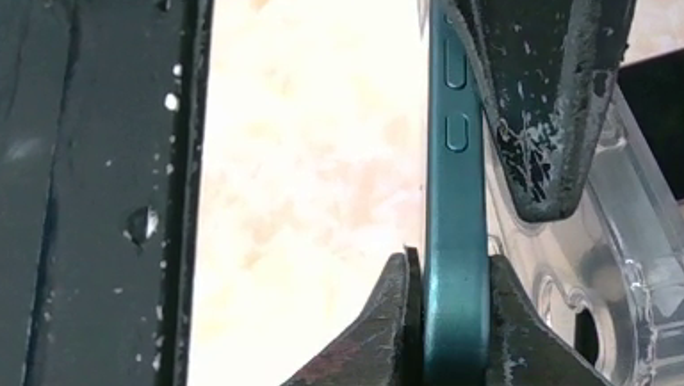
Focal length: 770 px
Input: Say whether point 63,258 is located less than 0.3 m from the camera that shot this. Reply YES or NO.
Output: NO
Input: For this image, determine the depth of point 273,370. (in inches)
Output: Looks like 14.2 in.
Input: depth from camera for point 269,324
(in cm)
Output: It's roughly 36.6 cm from the lens.
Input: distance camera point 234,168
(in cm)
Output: The camera is 39.5 cm from point 234,168.
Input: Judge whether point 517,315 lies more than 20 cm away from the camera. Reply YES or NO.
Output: NO
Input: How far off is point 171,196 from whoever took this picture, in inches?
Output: Roughly 15.6 in from the viewpoint.
